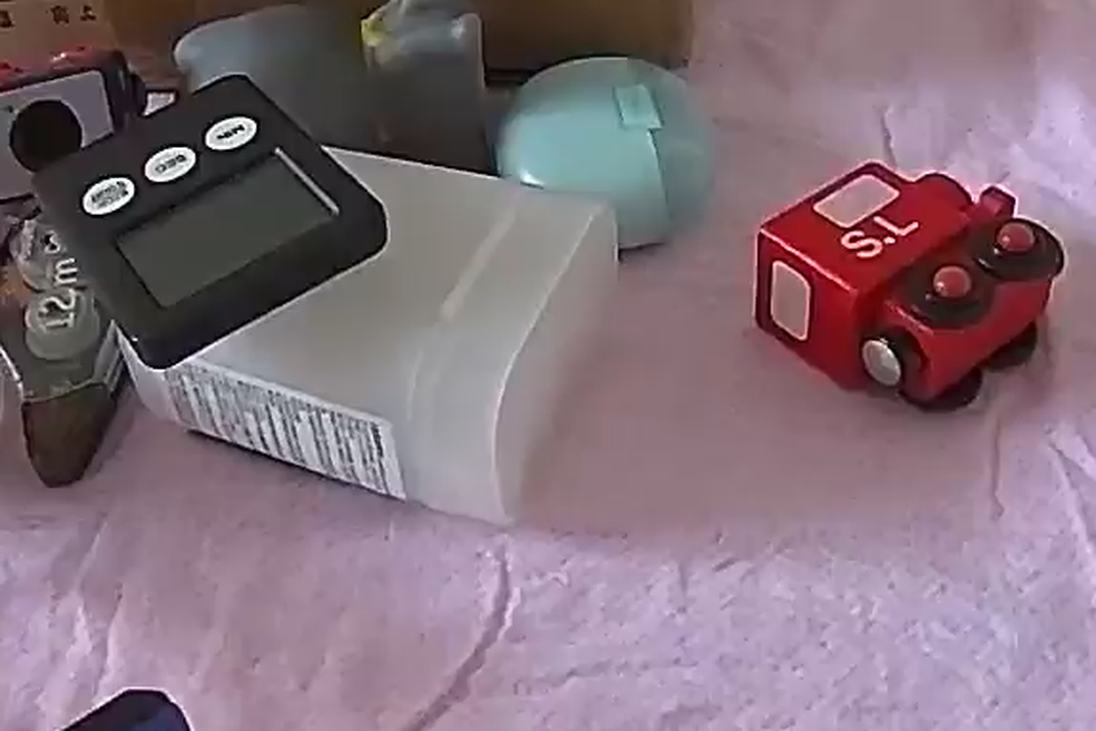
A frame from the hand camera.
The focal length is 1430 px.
A lid slides in horizontally and hides the white bottle at (421, 372) only after hiding the red toy train at (911, 286). From which side of the image does it enter: left or right?
Answer:
right
If the white bottle at (421, 372) started tipping sideways toward the black timer at (199, 217), which side of the white bottle at (421, 372), left or right as the camera sees it, would need a brace?
Answer:
left
Would pulling the red toy train at (911, 286) to the right bring it closer to the centre of the photo?
Answer:
no
